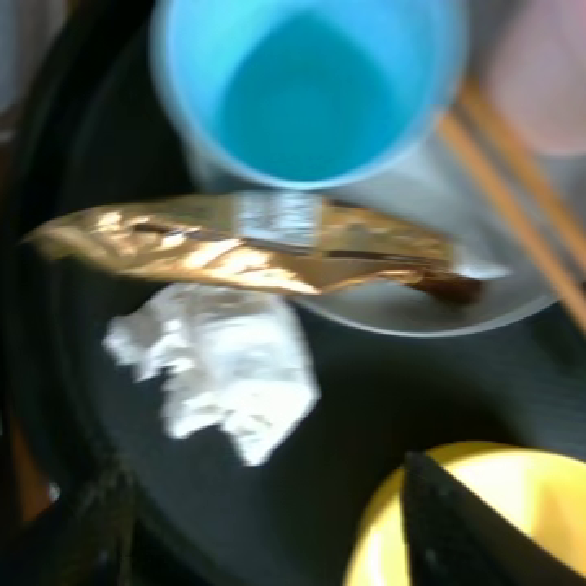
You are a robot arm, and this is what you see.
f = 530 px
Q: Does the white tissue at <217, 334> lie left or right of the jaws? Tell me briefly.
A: Left, that's it.
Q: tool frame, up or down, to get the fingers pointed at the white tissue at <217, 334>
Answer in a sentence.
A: For pointing at the white tissue at <217, 334>, the required vertical shift in the gripper frame is down.
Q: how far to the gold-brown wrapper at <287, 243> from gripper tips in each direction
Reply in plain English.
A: 0.6 centimeters to the right, 0.5 centimeters up and 10.9 centimeters forward, gripper frame.
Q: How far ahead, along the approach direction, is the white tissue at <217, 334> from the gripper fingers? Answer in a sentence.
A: I'd say 10.8 centimeters.
